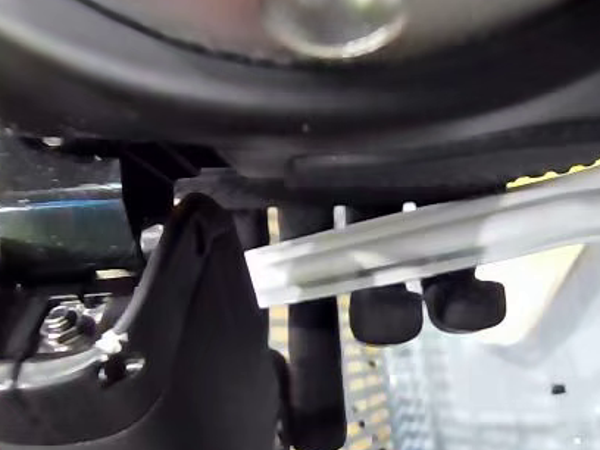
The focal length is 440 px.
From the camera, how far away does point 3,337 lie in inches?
2.17

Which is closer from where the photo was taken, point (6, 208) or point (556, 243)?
point (6, 208)

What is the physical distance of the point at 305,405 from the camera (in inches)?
4.63

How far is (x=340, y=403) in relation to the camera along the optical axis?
0.121m

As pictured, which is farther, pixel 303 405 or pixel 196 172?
pixel 303 405

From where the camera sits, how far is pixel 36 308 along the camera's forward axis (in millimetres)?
59

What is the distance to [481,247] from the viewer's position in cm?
9.0

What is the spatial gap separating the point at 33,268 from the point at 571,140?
76 millimetres

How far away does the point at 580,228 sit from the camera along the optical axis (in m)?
0.086

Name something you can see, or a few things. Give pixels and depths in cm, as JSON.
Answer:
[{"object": "handle", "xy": [505, 233], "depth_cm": 8.8}]

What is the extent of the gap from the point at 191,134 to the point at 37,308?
0.106 feet

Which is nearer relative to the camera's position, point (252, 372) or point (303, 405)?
point (252, 372)

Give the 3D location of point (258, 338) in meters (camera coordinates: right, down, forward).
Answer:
(-0.007, 0.020, 0.077)

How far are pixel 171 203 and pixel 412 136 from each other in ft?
0.119

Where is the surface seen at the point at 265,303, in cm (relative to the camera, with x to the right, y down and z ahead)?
(-0.8, 1.9, 10.2)

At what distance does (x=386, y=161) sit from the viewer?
64mm

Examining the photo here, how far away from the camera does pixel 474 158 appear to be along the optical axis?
6.4 centimetres

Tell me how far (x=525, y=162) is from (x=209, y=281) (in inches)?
1.98
